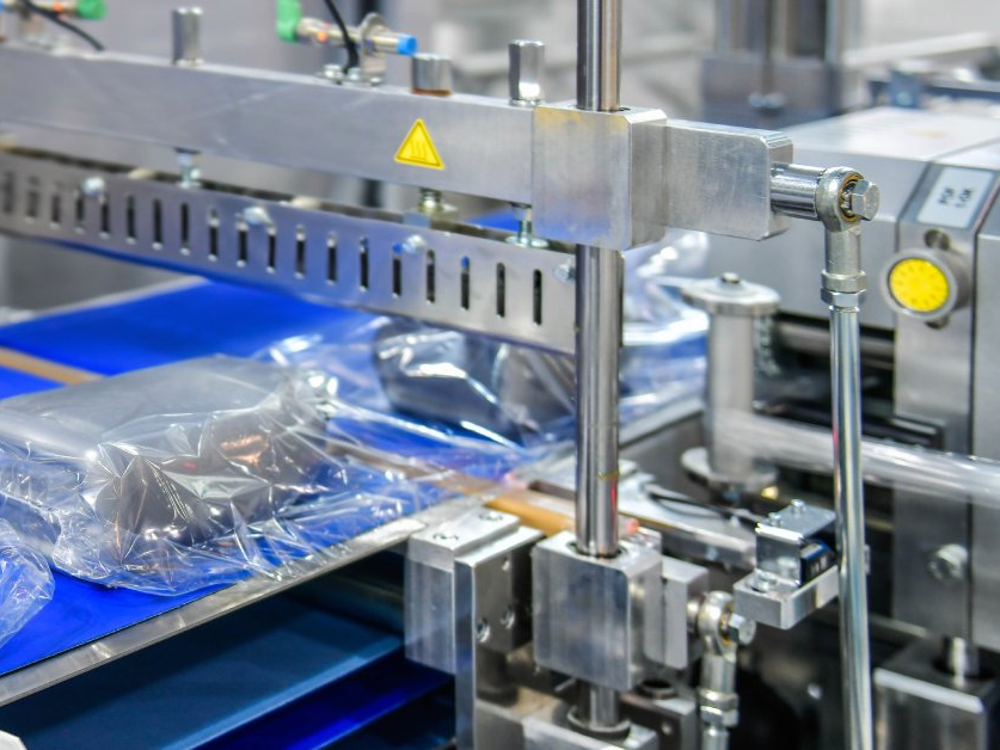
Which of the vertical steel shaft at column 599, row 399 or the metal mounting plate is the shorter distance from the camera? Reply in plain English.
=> The nearer one is the vertical steel shaft.
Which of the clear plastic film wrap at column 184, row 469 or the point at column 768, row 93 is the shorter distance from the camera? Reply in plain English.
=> The nearer one is the clear plastic film wrap at column 184, row 469.
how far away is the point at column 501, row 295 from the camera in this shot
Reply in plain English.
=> Around 1.31 m.
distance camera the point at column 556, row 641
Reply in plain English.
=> Depth: 1.24 m.
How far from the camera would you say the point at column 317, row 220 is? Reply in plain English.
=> Maybe 1.40 m.
